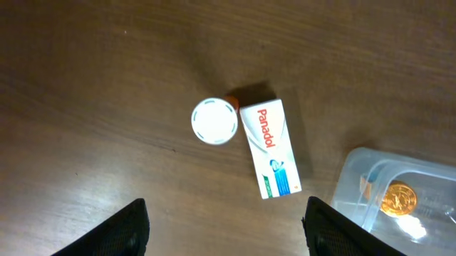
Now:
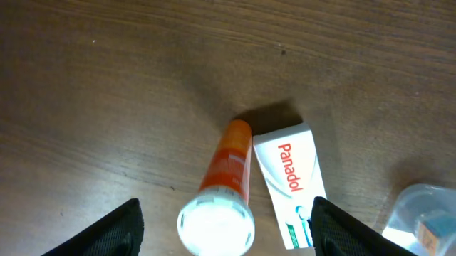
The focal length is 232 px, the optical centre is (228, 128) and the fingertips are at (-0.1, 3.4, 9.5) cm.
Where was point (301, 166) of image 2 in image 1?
[273, 127]
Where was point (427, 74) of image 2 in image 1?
[360, 67]
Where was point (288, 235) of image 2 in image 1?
[264, 186]
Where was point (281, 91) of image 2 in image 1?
[261, 75]
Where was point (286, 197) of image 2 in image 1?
[263, 152]
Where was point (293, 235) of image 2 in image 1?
[267, 185]
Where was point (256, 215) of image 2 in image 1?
[240, 175]
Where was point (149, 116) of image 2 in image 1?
[161, 90]
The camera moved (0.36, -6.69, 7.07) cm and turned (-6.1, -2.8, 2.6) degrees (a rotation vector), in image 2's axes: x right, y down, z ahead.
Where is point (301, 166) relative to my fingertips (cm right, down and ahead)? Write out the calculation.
In image 1: (273, 127)
Lens distortion: small
With the camera's turn undone = (273, 127) rotated by (6.1, 2.8, -2.6) degrees = (285, 100)
Shift in y = 100 − 166 = -66 px
Pixels from centre = 100 − 128 = -28 px
Depth = (focal length × move down − pixels from centre × move ahead) / shift = (232 × (-6.69) − (-28) × 7.07) / (-66) = (-1552.08 − (-197.96)) / (-66) = -1354.12 / (-66) = 20.5 cm
Right of the camera = (x − centre x) × depth / focal length = (301 − 228) × 20.5 / 232 = 6.5 cm
Down from the camera = (y − centre y) × depth / focal length = (166 − 128) × 20.5 / 232 = 3.4 cm
Offset = (right, down, depth) − fingertips = (6.5, 3.4, 20.5) − (-0.1, 3.4, 9.5) = (6.6, 0.0, 11.0) cm
Would the fingertips close on that exact spot? no
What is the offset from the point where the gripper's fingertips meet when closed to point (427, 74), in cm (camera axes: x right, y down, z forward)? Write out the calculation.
In image 1: (360, 67)
Lens distortion: small
With the camera's turn undone = (360, 67) rotated by (6.1, 2.8, -2.6) degrees = (377, 31)
Shift in x = 377 − 427 = -50 px
Pixels from centre = 377 − 228 = 149 px
Depth = (focal length × move right − pixels from centre × move ahead) / shift = (232 × 0.36 − 149 × 7.07) / (-50) = (83.52 − 1053.43) / (-50) = -969.91 / (-50) = 19.4 cm
Right of the camera ≈ 16.8 cm
Down from the camera ≈ -4.6 cm
Offset = (right, down, depth) − fingertips = (16.8, -4.6, 19.4) − (-0.1, 3.4, 9.5) = (16.9, -8.0, 9.9) cm
Would the fingertips close on that exact spot? no
